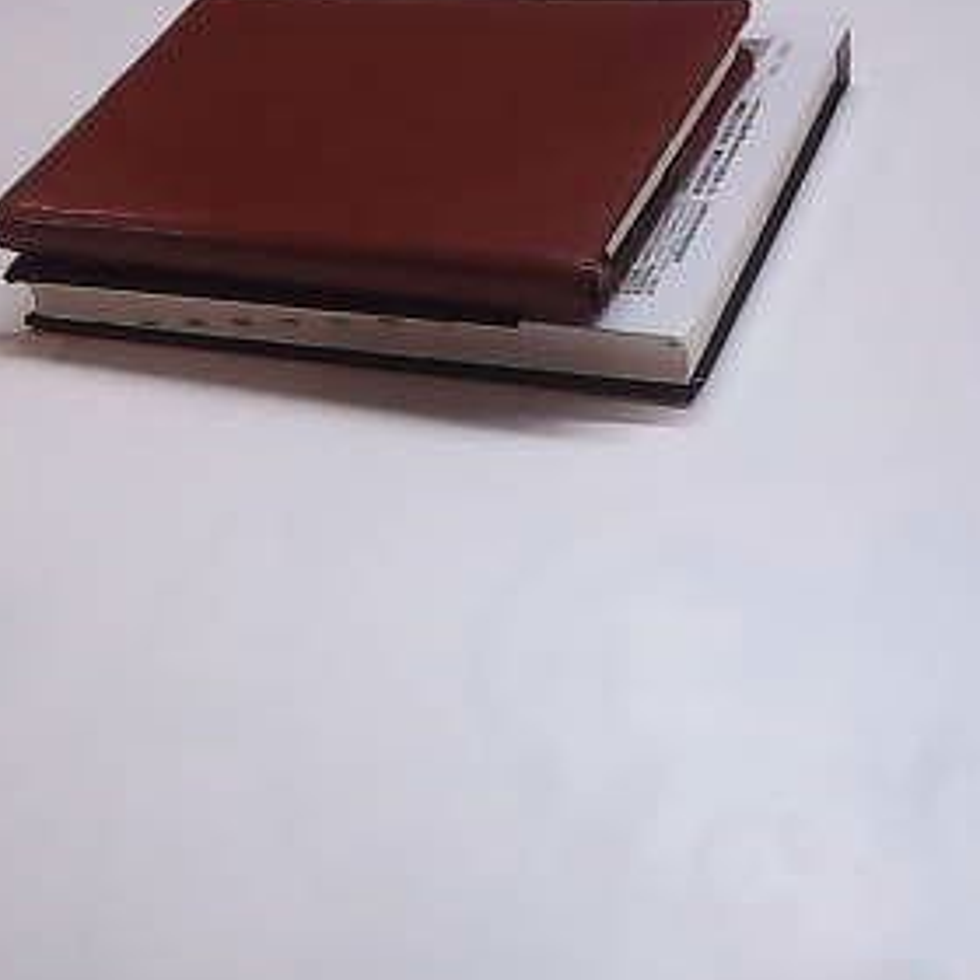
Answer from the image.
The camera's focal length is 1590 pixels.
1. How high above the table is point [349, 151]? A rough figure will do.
Approximately 45 mm
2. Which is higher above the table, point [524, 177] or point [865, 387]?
Point [524, 177]
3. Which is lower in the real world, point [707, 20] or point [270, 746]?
Point [270, 746]
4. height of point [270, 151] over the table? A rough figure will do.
Approximately 45 mm
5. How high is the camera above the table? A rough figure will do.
Approximately 296 mm
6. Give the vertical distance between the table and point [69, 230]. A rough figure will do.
Approximately 40 mm
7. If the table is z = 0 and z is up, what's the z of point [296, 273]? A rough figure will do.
Approximately 32 mm
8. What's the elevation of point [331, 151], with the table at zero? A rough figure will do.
Approximately 45 mm
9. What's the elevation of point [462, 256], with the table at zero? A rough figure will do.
Approximately 43 mm
